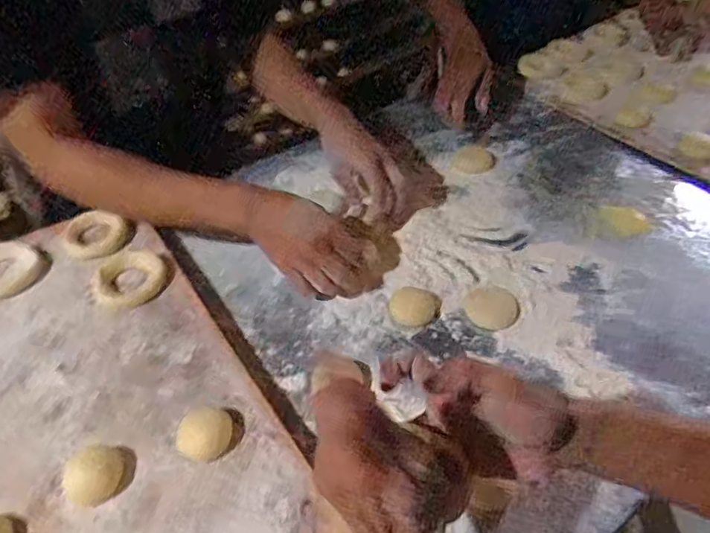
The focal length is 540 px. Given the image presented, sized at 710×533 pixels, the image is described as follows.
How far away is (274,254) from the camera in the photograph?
1.980 feet

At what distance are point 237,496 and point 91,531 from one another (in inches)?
4.66

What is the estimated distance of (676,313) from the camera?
1.973ft

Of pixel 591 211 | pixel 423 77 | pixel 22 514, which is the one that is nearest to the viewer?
pixel 22 514

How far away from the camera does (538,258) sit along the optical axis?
0.666 metres

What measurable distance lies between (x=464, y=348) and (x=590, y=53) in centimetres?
72.8

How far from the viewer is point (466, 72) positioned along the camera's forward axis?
0.871 meters

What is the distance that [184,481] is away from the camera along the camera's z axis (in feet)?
1.542

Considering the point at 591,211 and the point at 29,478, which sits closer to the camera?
the point at 29,478

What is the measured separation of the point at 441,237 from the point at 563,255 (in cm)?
14.9

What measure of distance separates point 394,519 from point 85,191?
0.518 metres

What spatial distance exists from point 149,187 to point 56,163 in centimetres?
10.1

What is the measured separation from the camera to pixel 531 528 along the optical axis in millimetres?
450

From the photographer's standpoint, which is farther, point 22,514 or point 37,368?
point 37,368

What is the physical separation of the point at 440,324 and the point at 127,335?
1.104 ft

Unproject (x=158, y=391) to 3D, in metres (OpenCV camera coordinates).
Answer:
(-0.191, 0.121, 0.528)

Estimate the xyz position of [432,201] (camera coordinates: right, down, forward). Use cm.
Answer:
(10.6, -9.0, 75.1)

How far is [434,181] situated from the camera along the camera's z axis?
2.551 ft

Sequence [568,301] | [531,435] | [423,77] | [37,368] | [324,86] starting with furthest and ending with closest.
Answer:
[324,86]
[423,77]
[568,301]
[37,368]
[531,435]

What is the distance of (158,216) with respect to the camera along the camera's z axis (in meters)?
0.648

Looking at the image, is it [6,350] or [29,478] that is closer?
[29,478]

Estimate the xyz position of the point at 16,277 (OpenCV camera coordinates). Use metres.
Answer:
(-0.388, 0.012, 0.622)

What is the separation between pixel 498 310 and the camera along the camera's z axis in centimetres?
61.6
